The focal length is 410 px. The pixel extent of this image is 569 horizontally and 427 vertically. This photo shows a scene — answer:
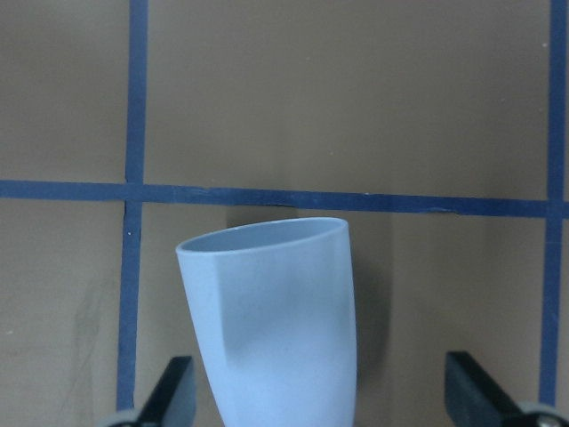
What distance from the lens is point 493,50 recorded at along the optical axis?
0.751ft

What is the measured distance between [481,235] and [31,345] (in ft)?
0.843

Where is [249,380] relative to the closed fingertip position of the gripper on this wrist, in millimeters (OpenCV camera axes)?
(-27, 10, 8)

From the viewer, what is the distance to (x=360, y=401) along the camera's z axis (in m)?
0.230

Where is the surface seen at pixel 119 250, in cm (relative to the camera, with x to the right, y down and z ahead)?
(-9.1, 2.0, 22.7)

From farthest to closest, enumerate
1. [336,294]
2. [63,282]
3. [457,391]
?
[63,282] > [336,294] > [457,391]

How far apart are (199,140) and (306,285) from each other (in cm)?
10.8

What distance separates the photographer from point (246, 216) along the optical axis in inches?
8.97

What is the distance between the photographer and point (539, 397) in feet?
0.761

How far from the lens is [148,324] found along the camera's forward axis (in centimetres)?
22.8

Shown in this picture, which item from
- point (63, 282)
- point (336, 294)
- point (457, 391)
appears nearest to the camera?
point (457, 391)

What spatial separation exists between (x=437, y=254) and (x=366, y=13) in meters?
0.139

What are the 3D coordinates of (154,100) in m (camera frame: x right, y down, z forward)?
(-0.072, -0.063, 0.226)

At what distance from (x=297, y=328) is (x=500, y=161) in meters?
0.152

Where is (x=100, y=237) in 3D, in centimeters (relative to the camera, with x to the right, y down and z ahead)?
(-10.2, 1.2, 22.7)

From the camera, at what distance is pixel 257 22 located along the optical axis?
0.744ft

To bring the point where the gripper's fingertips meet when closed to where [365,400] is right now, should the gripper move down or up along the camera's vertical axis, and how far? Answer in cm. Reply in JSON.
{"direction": "down", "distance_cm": 4.6}

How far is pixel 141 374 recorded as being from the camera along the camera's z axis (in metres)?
0.228

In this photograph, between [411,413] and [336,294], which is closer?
[336,294]

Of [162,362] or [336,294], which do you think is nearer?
[336,294]

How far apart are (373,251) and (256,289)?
0.091 metres

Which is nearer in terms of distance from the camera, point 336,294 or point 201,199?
point 336,294

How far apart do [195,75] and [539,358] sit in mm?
249

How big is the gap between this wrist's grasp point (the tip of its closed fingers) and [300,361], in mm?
9

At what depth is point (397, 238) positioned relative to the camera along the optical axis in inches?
9.03

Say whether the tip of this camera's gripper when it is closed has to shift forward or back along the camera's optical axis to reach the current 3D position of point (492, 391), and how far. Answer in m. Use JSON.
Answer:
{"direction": "back", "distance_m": 0.044}

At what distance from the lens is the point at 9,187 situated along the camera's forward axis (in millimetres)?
225
